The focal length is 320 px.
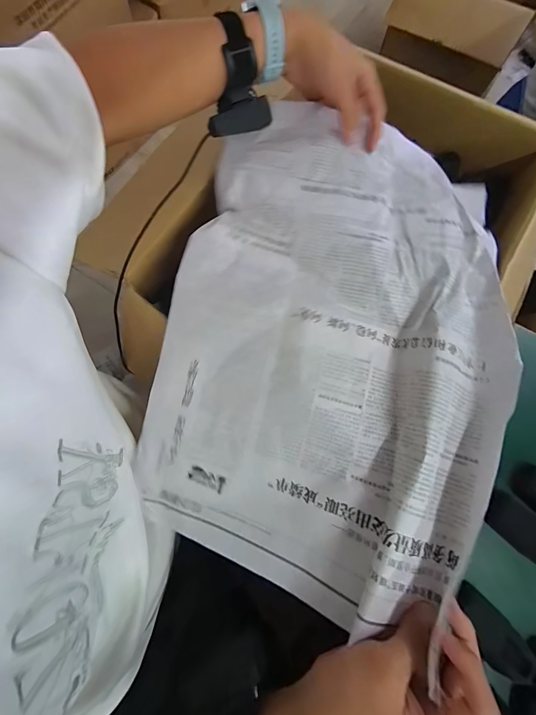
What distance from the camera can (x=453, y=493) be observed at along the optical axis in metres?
0.322

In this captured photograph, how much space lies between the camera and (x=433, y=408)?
0.308 meters

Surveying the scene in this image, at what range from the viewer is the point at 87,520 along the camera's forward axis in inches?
10.78

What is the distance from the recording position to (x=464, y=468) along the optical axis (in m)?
0.323

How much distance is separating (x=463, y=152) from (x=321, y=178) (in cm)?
30.5

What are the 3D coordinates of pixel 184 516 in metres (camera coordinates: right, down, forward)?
(-0.091, 0.166, 0.369)

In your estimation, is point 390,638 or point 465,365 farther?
point 465,365

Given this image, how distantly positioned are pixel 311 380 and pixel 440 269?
182 millimetres

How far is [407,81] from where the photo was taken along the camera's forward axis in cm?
42.8

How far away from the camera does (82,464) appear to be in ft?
0.846

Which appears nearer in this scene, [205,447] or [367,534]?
[367,534]

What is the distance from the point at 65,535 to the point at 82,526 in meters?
0.016

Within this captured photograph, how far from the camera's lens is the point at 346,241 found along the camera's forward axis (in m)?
0.341

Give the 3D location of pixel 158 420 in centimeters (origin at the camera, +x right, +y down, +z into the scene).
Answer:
(-12.1, 6.4, 35.7)

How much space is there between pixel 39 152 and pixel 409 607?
0.457 meters

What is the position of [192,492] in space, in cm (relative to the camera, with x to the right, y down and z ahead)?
(-8.3, 14.0, 36.6)

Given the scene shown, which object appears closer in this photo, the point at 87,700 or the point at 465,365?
the point at 465,365

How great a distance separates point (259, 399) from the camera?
34.2 centimetres

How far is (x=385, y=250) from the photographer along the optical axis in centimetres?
33.9

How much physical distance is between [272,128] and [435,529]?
459 millimetres

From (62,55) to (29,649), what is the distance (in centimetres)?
41.4
